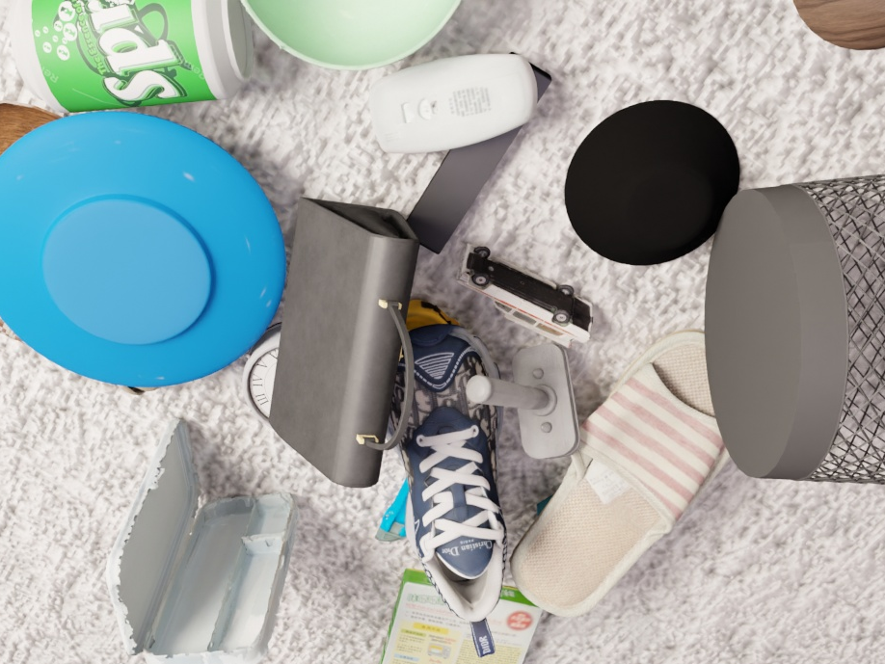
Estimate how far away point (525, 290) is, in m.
0.66
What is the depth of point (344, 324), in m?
0.55
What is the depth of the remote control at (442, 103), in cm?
60.3
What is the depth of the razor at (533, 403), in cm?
65.3
